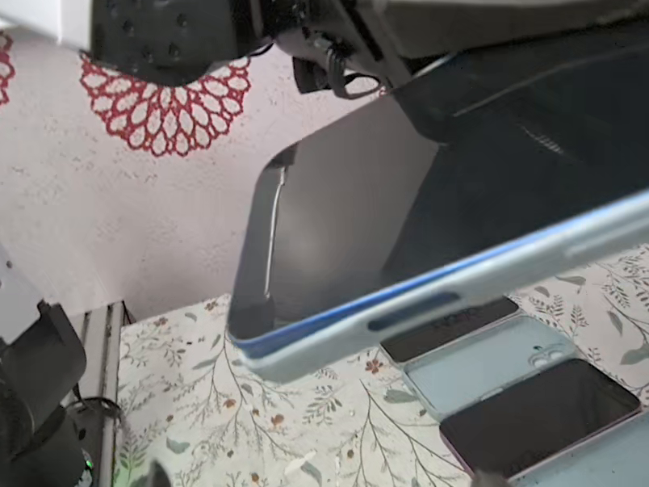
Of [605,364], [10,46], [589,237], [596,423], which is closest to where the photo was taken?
[589,237]

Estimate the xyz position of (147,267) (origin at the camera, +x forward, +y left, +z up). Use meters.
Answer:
(0.752, 0.245, -0.028)

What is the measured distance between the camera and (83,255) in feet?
2.36

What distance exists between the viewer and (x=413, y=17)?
149 millimetres

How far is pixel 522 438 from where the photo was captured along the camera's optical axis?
1.394ft

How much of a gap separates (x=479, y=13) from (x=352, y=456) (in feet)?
1.24

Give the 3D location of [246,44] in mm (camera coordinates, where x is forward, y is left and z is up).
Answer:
(239, 35, 85)

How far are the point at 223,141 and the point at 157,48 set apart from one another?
0.48 metres

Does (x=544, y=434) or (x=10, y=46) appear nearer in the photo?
(x=544, y=434)

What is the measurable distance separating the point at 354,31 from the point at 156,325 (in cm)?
56.8

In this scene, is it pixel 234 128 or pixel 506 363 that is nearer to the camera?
pixel 506 363

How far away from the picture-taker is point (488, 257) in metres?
0.10

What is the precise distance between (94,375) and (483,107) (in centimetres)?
58.9

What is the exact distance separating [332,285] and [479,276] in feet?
0.11

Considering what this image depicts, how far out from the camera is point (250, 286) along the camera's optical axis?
0.14 metres

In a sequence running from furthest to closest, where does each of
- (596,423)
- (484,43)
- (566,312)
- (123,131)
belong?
(123,131), (566,312), (596,423), (484,43)

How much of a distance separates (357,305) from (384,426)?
1.259ft

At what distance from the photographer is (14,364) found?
370mm

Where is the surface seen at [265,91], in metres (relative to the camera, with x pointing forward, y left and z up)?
(0.718, 0.079, 0.193)

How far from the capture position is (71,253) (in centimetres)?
71.4

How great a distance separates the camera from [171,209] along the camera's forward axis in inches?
28.91

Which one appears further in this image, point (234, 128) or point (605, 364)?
point (234, 128)

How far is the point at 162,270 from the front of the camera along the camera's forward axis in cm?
76.0
